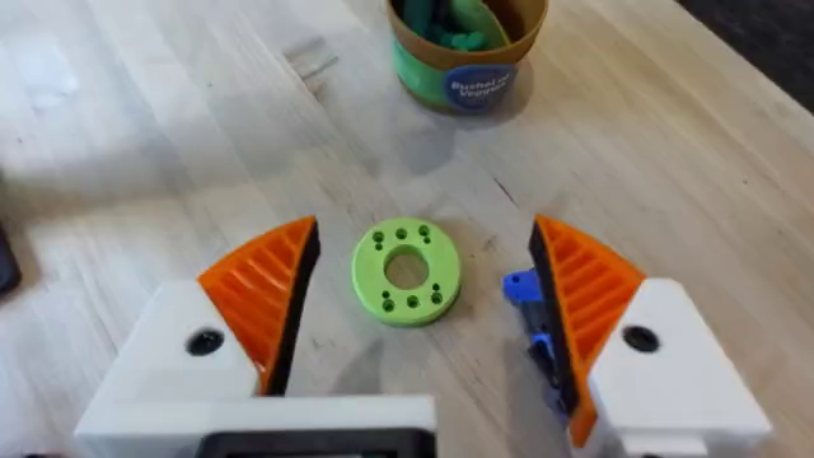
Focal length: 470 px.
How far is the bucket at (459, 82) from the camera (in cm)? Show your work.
True size: about 11.0 cm
Edges: (393, 56), (523, 56)
Size in the image = 523 - 393 = 130 px
Depth = focal length * true size / size in the image = 470 * 11.0 / 130 = 39.8 cm
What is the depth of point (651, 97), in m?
0.450
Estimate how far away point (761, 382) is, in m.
0.343
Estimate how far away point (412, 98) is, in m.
0.445
